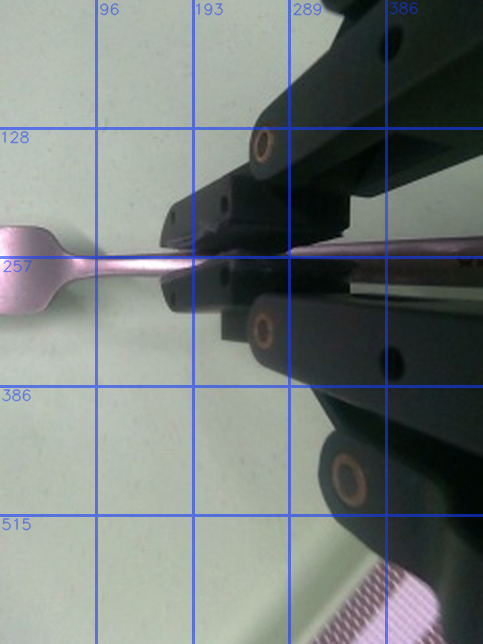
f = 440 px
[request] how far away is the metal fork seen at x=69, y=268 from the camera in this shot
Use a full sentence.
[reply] The camera is separated from the metal fork seen at x=69, y=268 by 12.3 cm.
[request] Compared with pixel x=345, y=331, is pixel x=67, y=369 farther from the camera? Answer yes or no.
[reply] Yes
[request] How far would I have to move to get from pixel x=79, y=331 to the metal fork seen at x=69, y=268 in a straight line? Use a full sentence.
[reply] The direct distance between pixel x=79, y=331 and the metal fork seen at x=69, y=268 works out to 1.8 cm.
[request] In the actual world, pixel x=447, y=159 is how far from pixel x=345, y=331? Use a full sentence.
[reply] The straight-line distance between pixel x=447, y=159 and pixel x=345, y=331 is 3.5 cm.
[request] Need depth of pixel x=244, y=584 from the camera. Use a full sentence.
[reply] Pixel x=244, y=584 sits 11.6 cm from the camera.
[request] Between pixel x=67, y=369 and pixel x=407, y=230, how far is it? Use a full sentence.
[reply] The actual distance between pixel x=407, y=230 and pixel x=67, y=369 is close to 10.4 cm.
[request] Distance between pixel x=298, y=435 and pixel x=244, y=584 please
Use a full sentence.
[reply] Pixel x=298, y=435 and pixel x=244, y=584 are 4.0 cm apart.
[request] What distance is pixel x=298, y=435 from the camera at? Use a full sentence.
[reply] From the viewpoint of this photo, pixel x=298, y=435 is 11.8 cm away.
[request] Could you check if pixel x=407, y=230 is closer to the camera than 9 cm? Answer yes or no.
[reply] No
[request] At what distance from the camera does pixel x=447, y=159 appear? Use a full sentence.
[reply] Measured from the camera, pixel x=447, y=159 is 7.0 cm away.
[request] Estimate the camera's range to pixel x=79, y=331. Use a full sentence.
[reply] Along the camera's viewing axis, pixel x=79, y=331 is 12.5 cm out.
